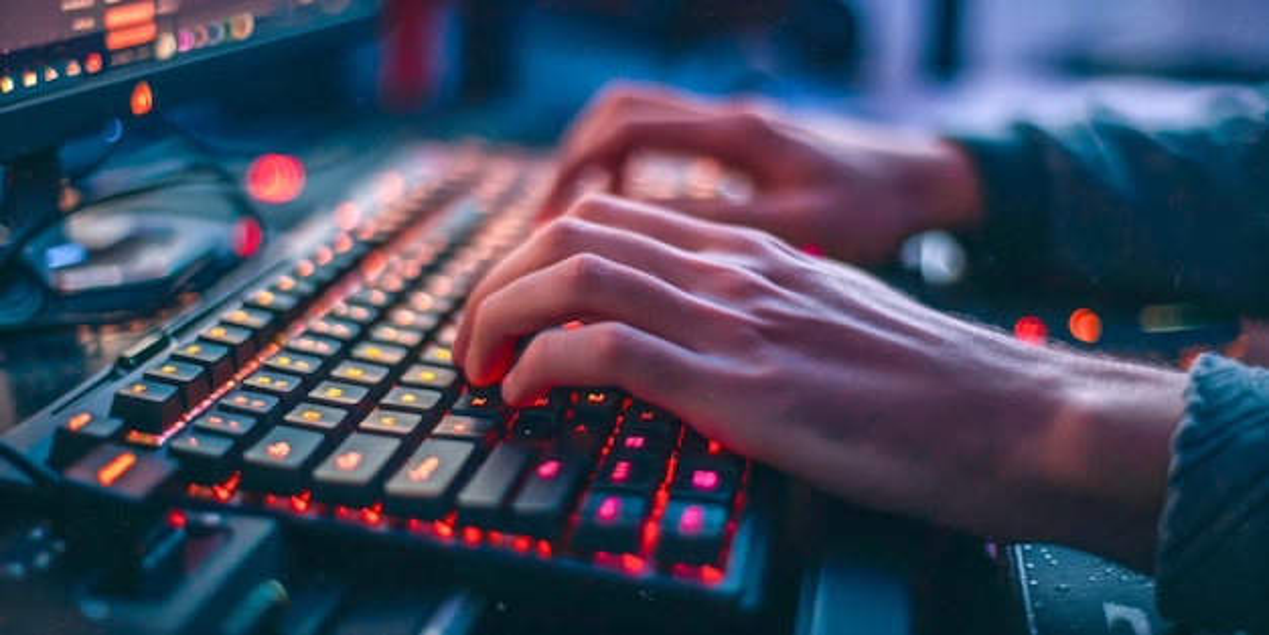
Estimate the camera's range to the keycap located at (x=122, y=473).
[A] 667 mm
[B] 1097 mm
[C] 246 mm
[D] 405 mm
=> [D]
